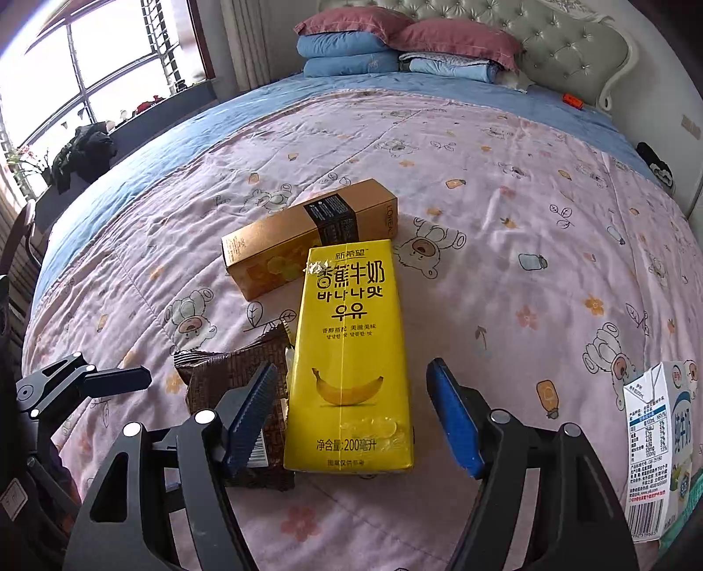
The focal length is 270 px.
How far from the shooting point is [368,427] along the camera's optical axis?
0.088 m

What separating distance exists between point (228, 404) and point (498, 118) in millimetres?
577

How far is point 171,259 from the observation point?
0.743 feet

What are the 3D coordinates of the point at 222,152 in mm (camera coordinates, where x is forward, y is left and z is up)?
(404, 231, 261)

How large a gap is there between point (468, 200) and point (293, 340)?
199 mm

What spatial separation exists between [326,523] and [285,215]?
7.39 inches

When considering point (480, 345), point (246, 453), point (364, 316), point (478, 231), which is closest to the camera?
point (246, 453)

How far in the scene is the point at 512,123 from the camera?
36.0 cm

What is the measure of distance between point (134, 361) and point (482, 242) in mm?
293

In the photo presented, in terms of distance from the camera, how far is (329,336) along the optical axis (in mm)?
117

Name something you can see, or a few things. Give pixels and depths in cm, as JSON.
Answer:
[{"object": "pink quilt", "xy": [505, 246], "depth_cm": 18.5}]

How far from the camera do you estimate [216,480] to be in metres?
0.049

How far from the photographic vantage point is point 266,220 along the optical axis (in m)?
0.180

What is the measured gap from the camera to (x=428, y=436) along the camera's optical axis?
0.115 metres

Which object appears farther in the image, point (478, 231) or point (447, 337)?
point (478, 231)

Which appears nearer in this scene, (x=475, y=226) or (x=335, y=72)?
(x=475, y=226)

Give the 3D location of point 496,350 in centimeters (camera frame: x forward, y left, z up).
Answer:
(13.7, -8.4, -3.2)

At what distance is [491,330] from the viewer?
5.71 inches
